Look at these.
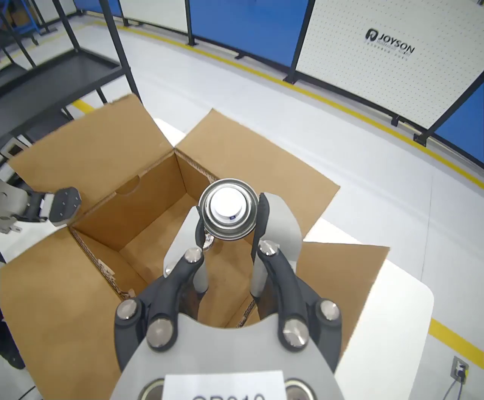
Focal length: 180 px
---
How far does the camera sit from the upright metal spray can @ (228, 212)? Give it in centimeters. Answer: 11.6 cm
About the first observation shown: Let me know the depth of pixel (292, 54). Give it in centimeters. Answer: 186.1 cm
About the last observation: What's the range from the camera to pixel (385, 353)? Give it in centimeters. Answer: 34.7 cm
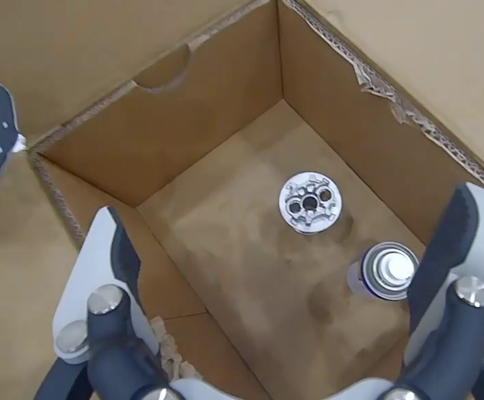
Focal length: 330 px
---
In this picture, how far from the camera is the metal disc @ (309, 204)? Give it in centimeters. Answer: 30.4 cm
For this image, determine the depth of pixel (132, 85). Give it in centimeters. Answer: 25.7 cm
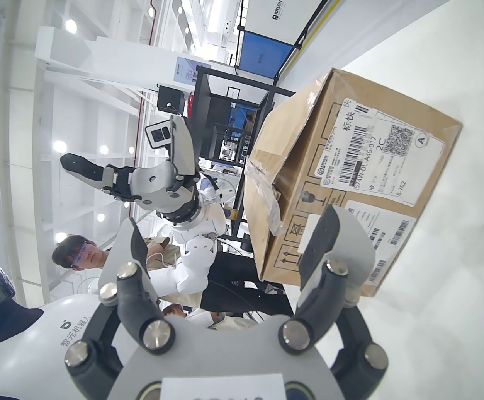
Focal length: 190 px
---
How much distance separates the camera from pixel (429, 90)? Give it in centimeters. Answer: 22.1 cm
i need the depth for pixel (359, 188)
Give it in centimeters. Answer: 20.5 cm
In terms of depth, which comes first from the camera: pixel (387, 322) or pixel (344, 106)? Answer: pixel (344, 106)
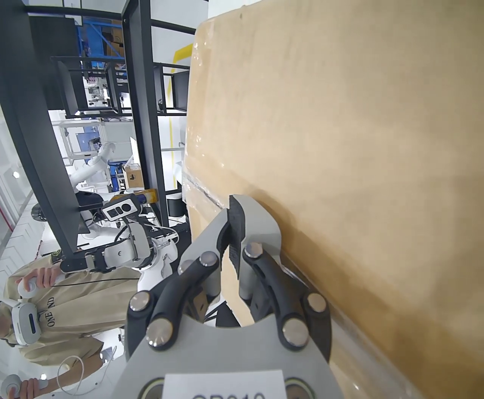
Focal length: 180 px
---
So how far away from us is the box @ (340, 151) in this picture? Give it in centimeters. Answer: 7.0 cm
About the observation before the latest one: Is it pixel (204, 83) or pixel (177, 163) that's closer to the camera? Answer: pixel (177, 163)
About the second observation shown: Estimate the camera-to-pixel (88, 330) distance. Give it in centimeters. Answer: 8.3 cm
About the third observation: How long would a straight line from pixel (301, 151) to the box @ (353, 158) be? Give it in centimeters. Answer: 5.4 cm
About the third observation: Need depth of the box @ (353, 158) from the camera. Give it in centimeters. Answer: 19.4 cm
